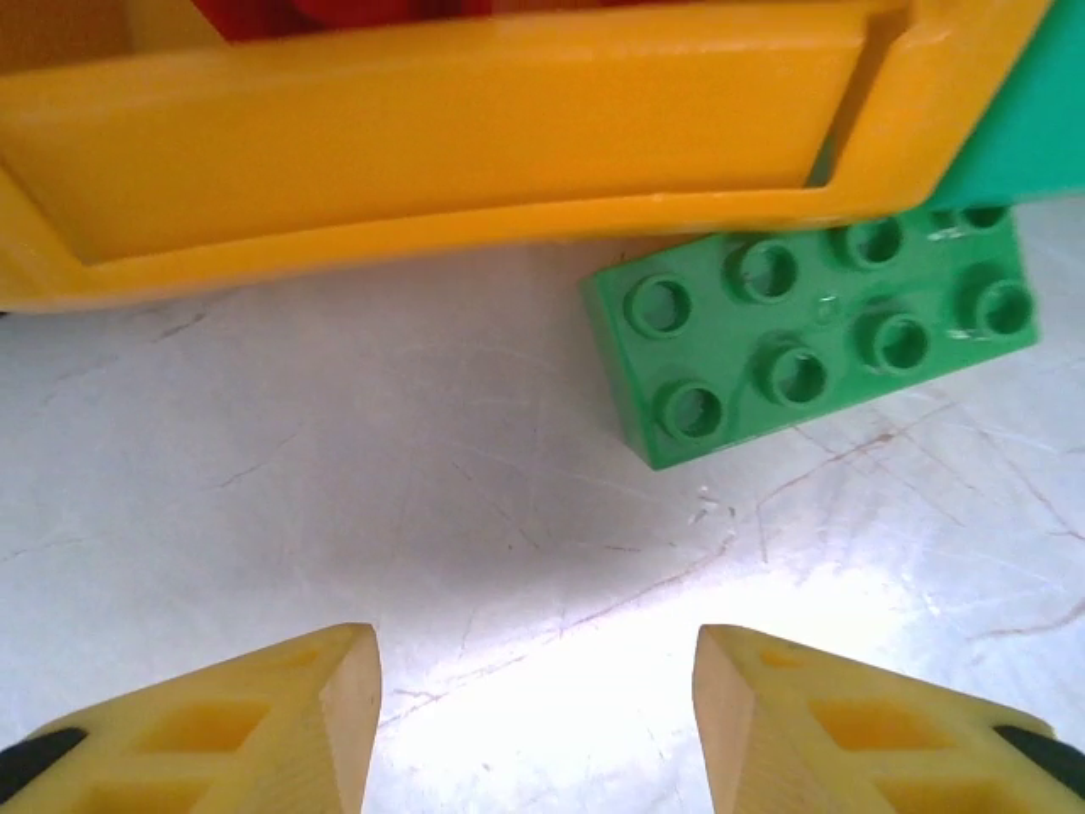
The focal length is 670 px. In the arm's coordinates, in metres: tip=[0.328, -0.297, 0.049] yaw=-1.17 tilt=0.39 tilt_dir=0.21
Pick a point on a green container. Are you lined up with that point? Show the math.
Green container: at (1023, 153)
Going straight down, the gripper lands at: (524, 590)
Offset right in the image ≈ 0.056 m
Offset up in the image ≈ 0.066 m
Image right, in the arm's axes = (cos(yaw), sin(yaw)) = (cos(-1.17), sin(-1.17)) = (0.390, -0.921)
Image up, in the arm's axes = (-sin(yaw), cos(yaw)) = (0.921, 0.390)
Move = offset right * image right + offset up * image up = 0.056 * (0.390, -0.921) + 0.066 * (0.921, 0.390) = (0.083, -0.026) m
Target = tip + move = (0.328, -0.297) + (0.083, -0.026) = (0.411, -0.323) m
Length of the move = sqrt(0.083^2 + (-0.026)^2) = 0.087 m
Lined up (within 0.02 m)? 0.087 >= 0.02, so no
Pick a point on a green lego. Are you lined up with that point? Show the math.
Green lego: at (736, 338)
Going straight down, the gripper lands at: (524, 590)
Offset right in the image ≈ 0.030 m
Offset up in the image ≈ 0.045 m
Image right, in the arm's axes = (cos(yaw), sin(yaw)) = (cos(-1.17), sin(-1.17)) = (0.390, -0.921)
Image up, in the arm's axes = (-sin(yaw), cos(yaw)) = (0.921, 0.390)
Move = offset right * image right + offset up * image up = 0.030 * (0.390, -0.921) + 0.045 * (0.921, 0.390) = (0.053, -0.010) m
Target = tip + move = (0.328, -0.297) + (0.053, -0.010) = (0.381, -0.307) m
Length of the move = sqrt(0.053^2 + (-0.010)^2) = 0.054 m
Lined up (within 0.02 m)? 0.054 >= 0.02, so no
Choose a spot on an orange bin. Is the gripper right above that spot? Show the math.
Orange bin: at (175, 161)
Going straight down, the gripper lands at: (524, 590)
Offset right in the image ≈ -0.039 m
Offset up in the image ≈ 0.063 m
Image right, in the arm's axes = (cos(yaw), sin(yaw)) = (cos(-1.17), sin(-1.17)) = (0.390, -0.921)
Image up, in the arm's axes = (-sin(yaw), cos(yaw)) = (0.921, 0.390)
Move = offset right * image right + offset up * image up = -0.039 * (0.390, -0.921) + 0.063 * (0.921, 0.390) = (0.043, 0.060) m
Target = tip + move = (0.328, -0.297) + (0.043, 0.060) = (0.371, -0.237) m
Length of the move = sqrt(0.043^2 + 0.060^2) = 0.074 m
Lined up (within 0.02 m)? 0.074 >= 0.02, so no
